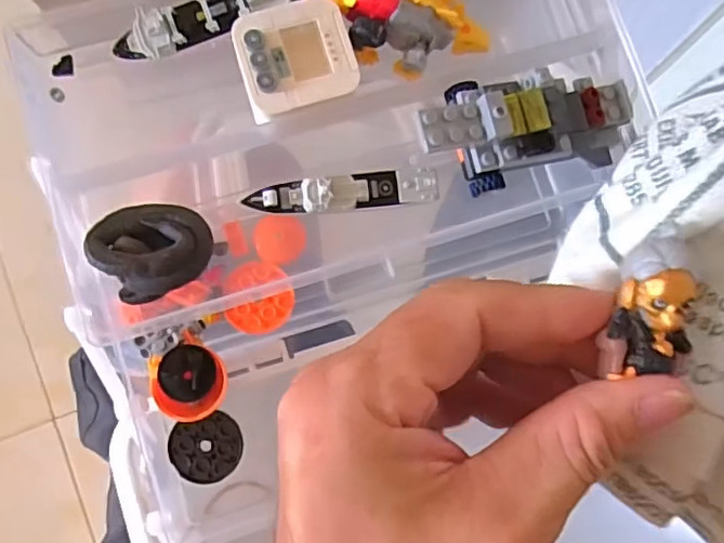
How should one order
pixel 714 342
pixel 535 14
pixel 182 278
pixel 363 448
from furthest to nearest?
pixel 535 14 → pixel 182 278 → pixel 714 342 → pixel 363 448

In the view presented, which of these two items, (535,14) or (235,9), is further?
(535,14)

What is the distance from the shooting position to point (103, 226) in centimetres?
23.1

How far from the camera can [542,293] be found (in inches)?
7.05

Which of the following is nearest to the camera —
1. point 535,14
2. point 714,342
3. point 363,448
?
point 363,448

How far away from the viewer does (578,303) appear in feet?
0.593

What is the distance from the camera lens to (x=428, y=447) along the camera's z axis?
0.167 meters

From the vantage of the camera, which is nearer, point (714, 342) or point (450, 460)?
point (450, 460)

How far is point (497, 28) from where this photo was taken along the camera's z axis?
339 mm

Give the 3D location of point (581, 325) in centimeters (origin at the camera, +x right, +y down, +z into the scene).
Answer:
(6.2, 1.5, 18.1)

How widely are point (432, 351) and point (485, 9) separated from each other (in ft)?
0.781

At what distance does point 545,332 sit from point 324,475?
72 millimetres

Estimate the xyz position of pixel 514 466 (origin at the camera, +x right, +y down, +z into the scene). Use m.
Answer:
(0.040, 0.052, 0.169)

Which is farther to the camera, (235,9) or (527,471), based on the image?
(235,9)

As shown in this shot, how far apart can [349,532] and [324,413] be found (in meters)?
0.031

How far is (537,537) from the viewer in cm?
16.2

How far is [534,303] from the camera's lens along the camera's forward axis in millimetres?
178

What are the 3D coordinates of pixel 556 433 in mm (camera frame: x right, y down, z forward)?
(52, 43, 172)

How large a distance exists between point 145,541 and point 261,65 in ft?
0.663

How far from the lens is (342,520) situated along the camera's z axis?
0.163m

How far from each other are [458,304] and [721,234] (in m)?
0.081

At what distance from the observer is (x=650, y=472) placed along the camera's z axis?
8.24 inches

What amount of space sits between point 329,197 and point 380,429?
110mm
